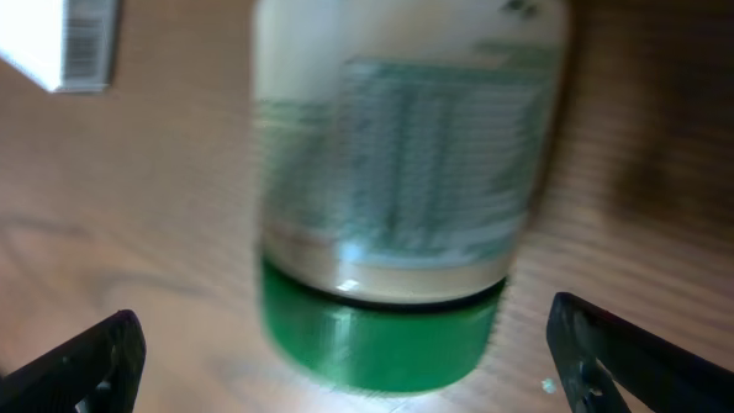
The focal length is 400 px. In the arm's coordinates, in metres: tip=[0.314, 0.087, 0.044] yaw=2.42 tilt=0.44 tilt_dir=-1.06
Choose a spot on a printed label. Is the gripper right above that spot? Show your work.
Printed label: at (418, 155)
Going straight down, the gripper lands at: (334, 337)
Error right in the picture ≈ 0.017 m
Error up in the picture ≈ 0.046 m
Picture right, in the arm's axes = (cos(yaw), sin(yaw)) = (cos(2.42), sin(2.42)) = (-0.751, 0.661)
Picture up, in the arm's axes = (-sin(yaw), cos(yaw)) = (-0.661, -0.751)
Move = error right × picture right + error up × picture up = 0.017 × (-0.751, 0.661) + 0.046 × (-0.661, -0.751) = (-0.043, -0.023) m
New position = tip + move = (0.314, 0.087) + (-0.043, -0.023) = (0.271, 0.064) m
Distance to move = √((-0.043)² + (-0.023)²) = 0.049 m
Lined up (within 0.02 m)? 0.049 ≥ 0.02, so no
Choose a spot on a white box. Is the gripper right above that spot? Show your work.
White box: at (56, 26)
Going straight down, the gripper lands at: (334, 337)
Error right in the picture ≈ -0.136 m
Error up in the picture ≈ 0.077 m
Picture right, in the arm's axes = (cos(yaw), sin(yaw)) = (cos(2.42), sin(2.42)) = (-0.751, 0.661)
Picture up, in the arm's axes = (-sin(yaw), cos(yaw)) = (-0.661, -0.751)
Move = error right × picture right + error up × picture up = -0.136 × (-0.751, 0.661) + 0.077 × (-0.661, -0.751) = (0.051, -0.148) m
New position = tip + move = (0.314, 0.087) + (0.051, -0.148) = (0.365, -0.061) m
Distance to move = √(0.051² + (-0.148)²) = 0.157 m
Lined up (within 0.02 m)? 0.157 ≥ 0.02, so no
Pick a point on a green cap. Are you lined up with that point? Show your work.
Green cap: at (376, 339)
Going straight down, the gripper lands at: (334, 337)
Error right in the picture ≈ 0.011 m
Error up in the picture ≈ 0.004 m
Picture right, in the arm's axes = (cos(yaw), sin(yaw)) = (cos(2.42), sin(2.42)) = (-0.751, 0.661)
Picture up, in the arm's axes = (-sin(yaw), cos(yaw)) = (-0.661, -0.751)
Move = error right × picture right + error up × picture up = 0.011 × (-0.751, 0.661) + 0.004 × (-0.661, -0.751) = (-0.011, 0.004) m
New position = tip + move = (0.314, 0.087) + (-0.011, 0.004) = (0.303, 0.091) m
Distance to move = √((-0.011)² + 0.004²) = 0.012 m
Lined up (within 0.02 m)? 0.012 < 0.02, so yes
